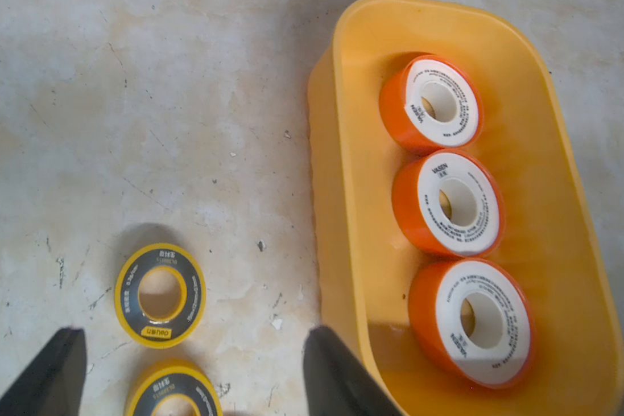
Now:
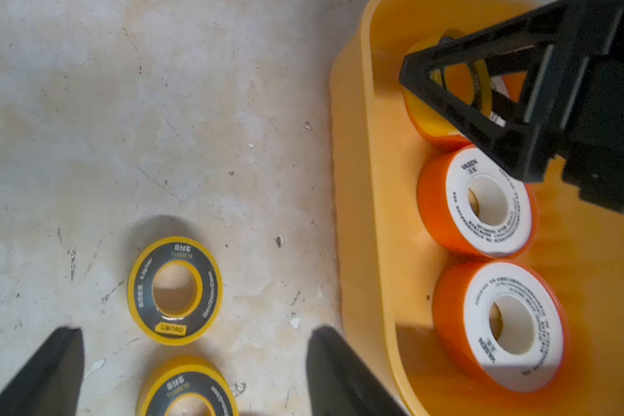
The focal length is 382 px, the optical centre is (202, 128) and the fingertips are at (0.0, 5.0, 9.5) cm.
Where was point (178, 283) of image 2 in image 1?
[163, 288]
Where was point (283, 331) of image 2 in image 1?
[266, 332]
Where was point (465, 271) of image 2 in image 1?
[437, 270]
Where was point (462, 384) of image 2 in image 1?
[436, 379]
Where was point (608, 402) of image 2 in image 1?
[571, 390]
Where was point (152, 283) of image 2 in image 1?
[138, 288]
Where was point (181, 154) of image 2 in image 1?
[165, 164]
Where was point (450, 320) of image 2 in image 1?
[424, 318]
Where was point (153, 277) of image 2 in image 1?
[139, 283]
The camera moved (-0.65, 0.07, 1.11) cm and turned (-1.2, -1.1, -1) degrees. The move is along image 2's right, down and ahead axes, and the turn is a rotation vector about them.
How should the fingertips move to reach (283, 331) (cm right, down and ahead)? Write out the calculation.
Match in image 1: (266, 332)
Lens distortion: small
With the camera's turn undone = (266, 332) rotated by (1.2, 1.1, 1) degrees = (269, 324)
Shift in x = 269 - 283 = -14 px
Pixels from centre = 269 - 202 = 67 px
Depth = (focal length * move right - pixels from centre * move ahead) / shift = (382 * (-0.65) - 67 * 1.11) / (-14) = (-248.3 - 74.37) / (-14) = -322.67 / (-14) = 23.0 cm
Right of the camera: about 4.9 cm
Down from the camera: about 11.4 cm
From the fingertips = (right, down, depth) - fingertips = (4.9, 11.4, 23.0) - (0.0, 5.0, 9.5) = (4.9, 6.4, 13.5) cm
If I closed now, would that point be between the fingertips? no
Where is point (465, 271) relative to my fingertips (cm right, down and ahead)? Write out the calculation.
Match in image 1: (437, 270)
Lens distortion: small
With the camera's turn undone = (437, 270) rotated by (1.2, 1.1, 1) degrees = (443, 267)
Shift in x = 443 - 465 = -22 px
Pixels from centre = 443 - 202 = 241 px
Depth = (focal length * move right - pixels from centre * move ahead) / shift = (382 * (-0.65) - 241 * 1.11) / (-22) = (-248.3 - 267.51) / (-22) = -515.81 / (-22) = 23.4 cm
Right of the camera: about 16.1 cm
Down from the camera: about 8.2 cm
From the fingertips = (right, down, depth) - fingertips = (16.1, 8.2, 23.4) - (0.0, 5.0, 9.5) = (16.1, 3.2, 13.9) cm
If I closed now, would that point be between the fingertips? no
